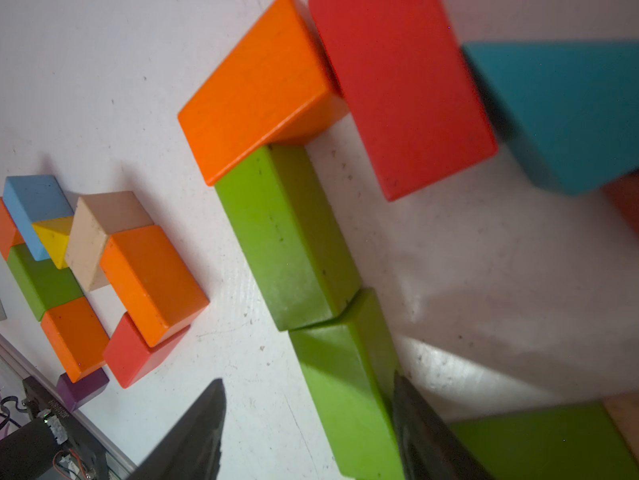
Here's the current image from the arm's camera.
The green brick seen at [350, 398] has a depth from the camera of 10.3 cm.
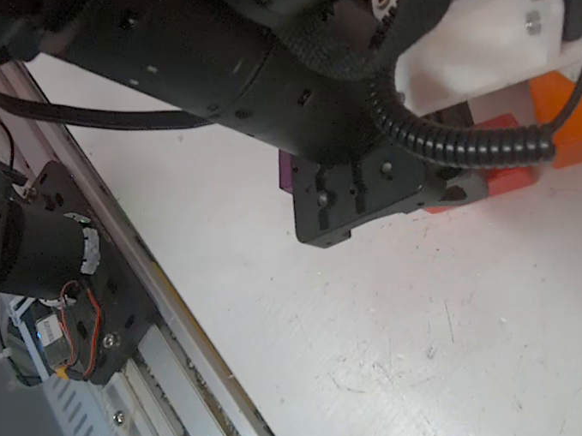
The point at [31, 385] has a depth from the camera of 49.5 cm.
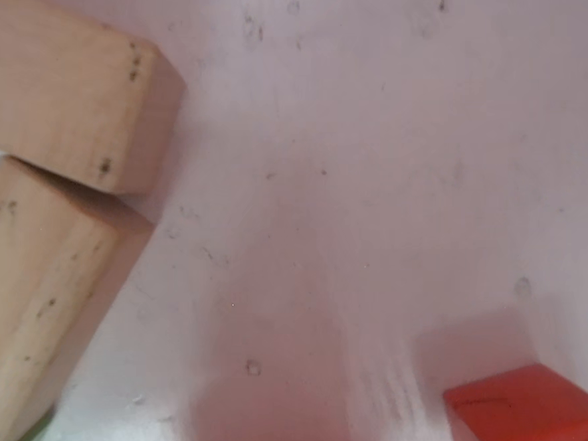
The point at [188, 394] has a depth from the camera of 12.5 cm.
